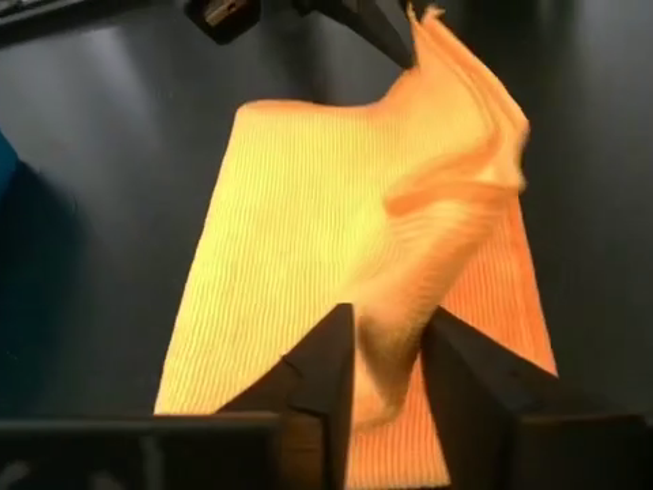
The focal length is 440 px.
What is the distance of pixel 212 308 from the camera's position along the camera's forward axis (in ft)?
0.620

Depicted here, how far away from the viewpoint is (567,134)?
21.3cm

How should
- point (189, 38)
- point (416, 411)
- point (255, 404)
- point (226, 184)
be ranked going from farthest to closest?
point (189, 38)
point (226, 184)
point (416, 411)
point (255, 404)

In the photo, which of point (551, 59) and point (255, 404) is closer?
point (255, 404)

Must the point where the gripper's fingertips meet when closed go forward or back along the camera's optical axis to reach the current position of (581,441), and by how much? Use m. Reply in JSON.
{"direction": "back", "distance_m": 0.066}

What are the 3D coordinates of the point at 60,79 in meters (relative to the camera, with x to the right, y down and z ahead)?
(-0.253, -0.157, 0.429)

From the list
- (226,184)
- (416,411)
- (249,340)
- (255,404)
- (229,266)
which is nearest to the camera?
(255,404)

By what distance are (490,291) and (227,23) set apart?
0.213m

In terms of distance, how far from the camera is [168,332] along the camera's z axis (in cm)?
19.9

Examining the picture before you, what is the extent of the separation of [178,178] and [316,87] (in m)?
0.111

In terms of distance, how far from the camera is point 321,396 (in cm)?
6.3

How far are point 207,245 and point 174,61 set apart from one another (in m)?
0.249

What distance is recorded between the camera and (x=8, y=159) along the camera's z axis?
0.335m

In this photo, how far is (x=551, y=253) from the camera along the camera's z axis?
171 millimetres

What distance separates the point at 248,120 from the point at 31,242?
150 mm

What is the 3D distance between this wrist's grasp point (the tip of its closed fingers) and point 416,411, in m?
0.047

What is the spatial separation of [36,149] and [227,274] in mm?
253

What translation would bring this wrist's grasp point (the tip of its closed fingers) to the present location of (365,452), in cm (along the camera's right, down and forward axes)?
(-0.3, 4.5, 2.7)

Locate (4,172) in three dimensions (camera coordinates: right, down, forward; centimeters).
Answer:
(-23.3, -5.3, 32.8)

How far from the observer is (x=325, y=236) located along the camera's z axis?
19.7 centimetres

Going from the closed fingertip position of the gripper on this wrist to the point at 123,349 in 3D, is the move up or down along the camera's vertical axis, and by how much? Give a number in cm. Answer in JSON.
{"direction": "down", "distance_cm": 2.6}

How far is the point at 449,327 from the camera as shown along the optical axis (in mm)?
88

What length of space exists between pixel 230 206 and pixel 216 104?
5.19 inches

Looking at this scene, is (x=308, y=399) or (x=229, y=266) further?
(x=229, y=266)

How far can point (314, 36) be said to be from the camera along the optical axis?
0.355m

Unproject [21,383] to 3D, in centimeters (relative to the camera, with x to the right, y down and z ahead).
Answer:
(-13.8, 6.2, 20.3)

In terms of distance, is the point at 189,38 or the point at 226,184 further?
the point at 189,38
